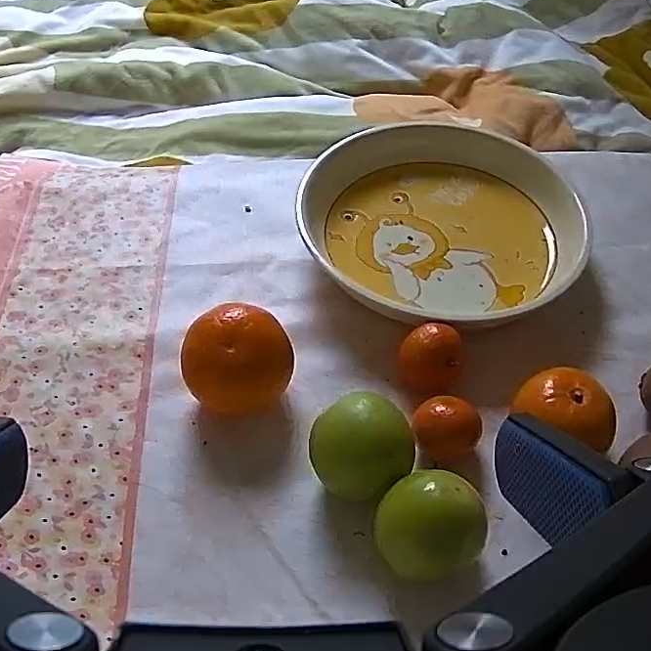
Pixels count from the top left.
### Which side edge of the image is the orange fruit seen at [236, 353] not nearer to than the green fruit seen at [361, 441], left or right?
right

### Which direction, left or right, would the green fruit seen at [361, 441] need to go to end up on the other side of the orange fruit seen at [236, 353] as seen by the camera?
left

